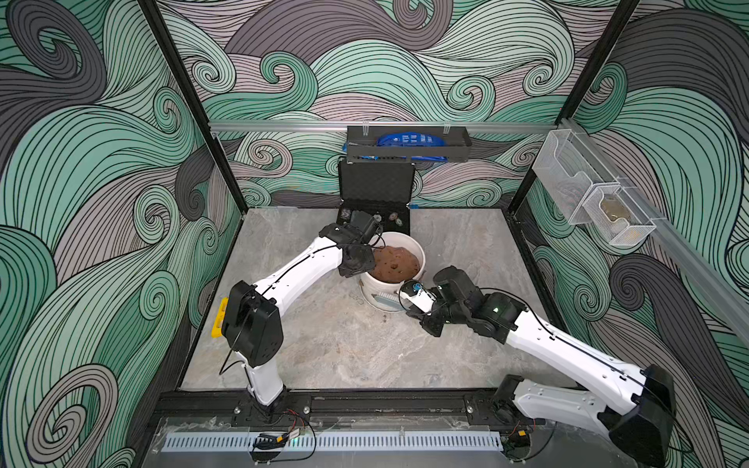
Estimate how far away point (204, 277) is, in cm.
97.8
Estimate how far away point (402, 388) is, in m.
0.799
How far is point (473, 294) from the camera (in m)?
0.572
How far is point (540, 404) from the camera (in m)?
0.576
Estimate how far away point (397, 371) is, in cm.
81.6
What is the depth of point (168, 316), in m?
0.803
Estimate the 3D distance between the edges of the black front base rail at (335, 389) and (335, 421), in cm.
7.3
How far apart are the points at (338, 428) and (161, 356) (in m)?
0.516
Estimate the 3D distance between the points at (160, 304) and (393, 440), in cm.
71.3
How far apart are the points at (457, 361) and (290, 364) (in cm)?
48.5
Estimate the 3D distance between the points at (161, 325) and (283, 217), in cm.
57.8
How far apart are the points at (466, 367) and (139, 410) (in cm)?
85.9
